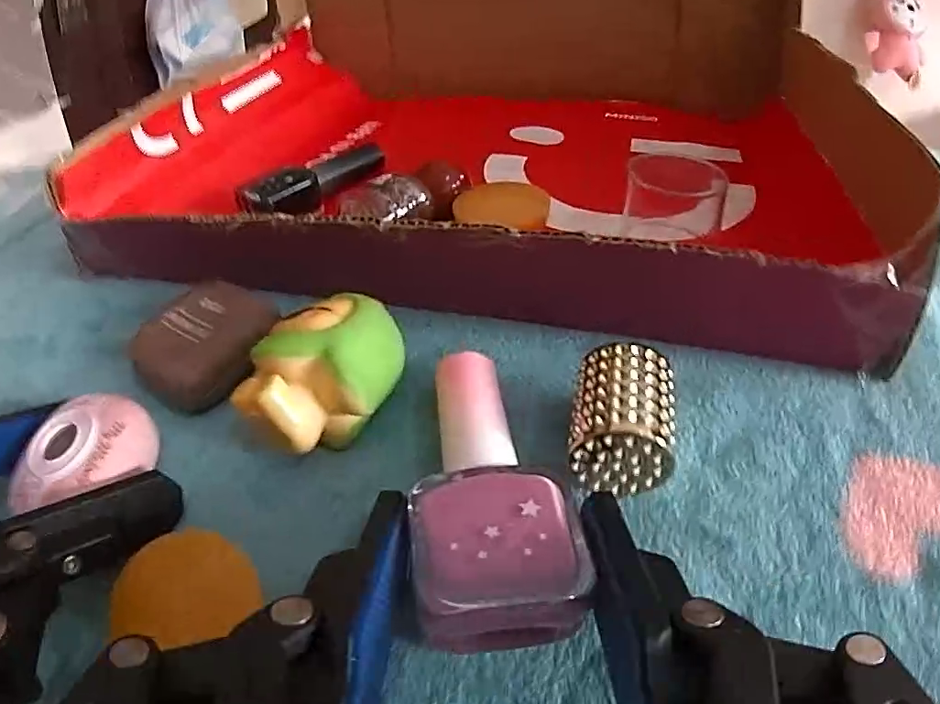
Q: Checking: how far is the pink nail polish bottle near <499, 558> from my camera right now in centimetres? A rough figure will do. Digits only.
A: 10
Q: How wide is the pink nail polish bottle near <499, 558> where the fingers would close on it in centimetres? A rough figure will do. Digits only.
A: 3
